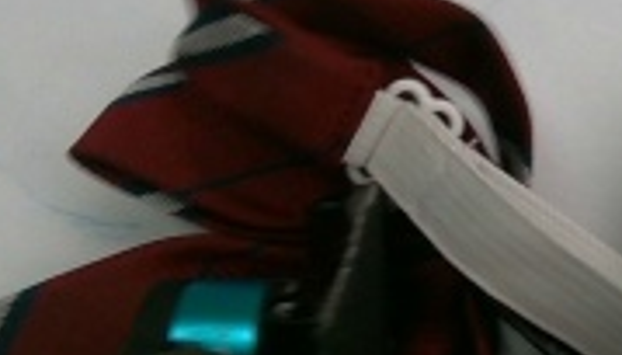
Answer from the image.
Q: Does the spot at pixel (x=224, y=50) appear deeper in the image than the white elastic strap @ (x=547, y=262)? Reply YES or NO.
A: YES.
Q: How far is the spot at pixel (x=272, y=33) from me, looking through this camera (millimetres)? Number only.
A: 99
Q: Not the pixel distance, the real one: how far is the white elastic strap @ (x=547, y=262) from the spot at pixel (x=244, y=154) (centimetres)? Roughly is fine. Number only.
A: 4
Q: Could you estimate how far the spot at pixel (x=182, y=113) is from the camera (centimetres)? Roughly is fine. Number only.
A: 10
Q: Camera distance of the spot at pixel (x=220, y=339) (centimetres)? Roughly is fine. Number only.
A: 7
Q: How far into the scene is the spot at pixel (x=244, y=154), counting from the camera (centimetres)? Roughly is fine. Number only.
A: 10
